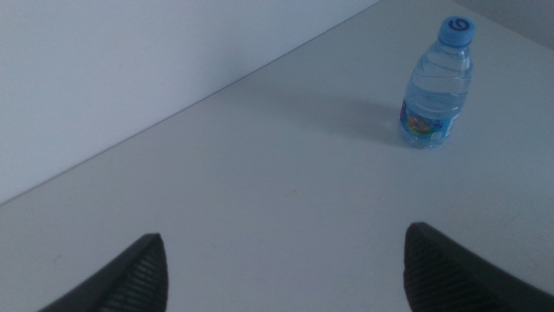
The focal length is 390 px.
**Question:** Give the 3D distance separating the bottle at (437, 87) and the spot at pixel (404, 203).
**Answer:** 0.135 metres

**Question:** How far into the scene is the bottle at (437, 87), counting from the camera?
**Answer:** 0.421 metres

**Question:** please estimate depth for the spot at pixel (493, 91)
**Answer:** 0.561 metres

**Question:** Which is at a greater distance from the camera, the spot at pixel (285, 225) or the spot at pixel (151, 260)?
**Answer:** the spot at pixel (285, 225)

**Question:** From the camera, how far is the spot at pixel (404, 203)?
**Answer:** 0.456 metres

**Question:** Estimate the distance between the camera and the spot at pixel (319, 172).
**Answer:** 0.491 metres

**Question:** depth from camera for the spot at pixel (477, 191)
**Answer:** 0.459 metres

